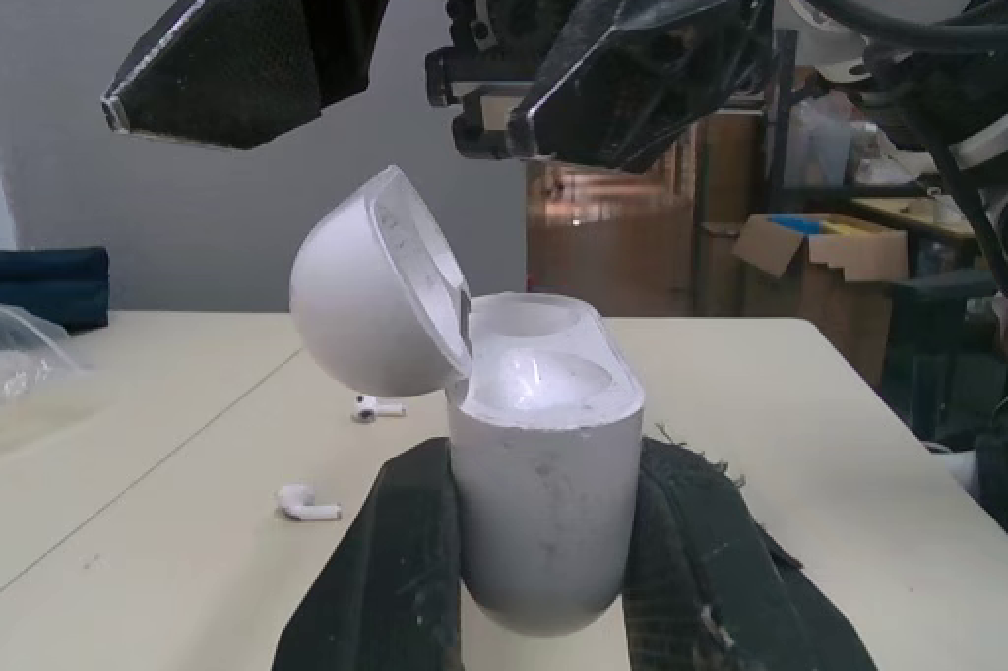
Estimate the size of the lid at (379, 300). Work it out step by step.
Actual span ~ 2.0 cm
Edges: (332, 212), (428, 391)
Apparent span = sqrt((428 - 332)**2 + (391 - 212)**2) = 203 px
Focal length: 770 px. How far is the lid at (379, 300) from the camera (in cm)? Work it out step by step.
Distance from the camera = focal length * actual span / apparent span = 770 * 2.0 / 203 = 7.6 cm
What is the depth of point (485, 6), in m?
0.16
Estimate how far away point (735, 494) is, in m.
0.08
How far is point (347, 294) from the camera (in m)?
0.07
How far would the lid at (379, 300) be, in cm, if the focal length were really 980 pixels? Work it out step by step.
Distance from the camera = focal length * actual span / apparent span = 980 * 2.0 / 203 = 9.7 cm
